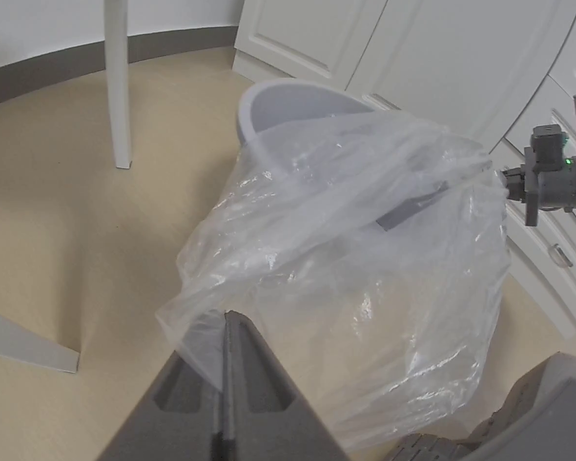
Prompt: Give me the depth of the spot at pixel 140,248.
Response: About 31.9 centimetres.

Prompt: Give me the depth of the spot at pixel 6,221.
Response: About 23.0 centimetres.

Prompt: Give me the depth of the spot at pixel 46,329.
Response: About 20.9 centimetres.

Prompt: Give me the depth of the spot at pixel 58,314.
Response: About 22.5 centimetres.

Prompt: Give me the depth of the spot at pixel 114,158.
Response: About 37.7 centimetres.

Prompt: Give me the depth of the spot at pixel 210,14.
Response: About 69.2 centimetres.

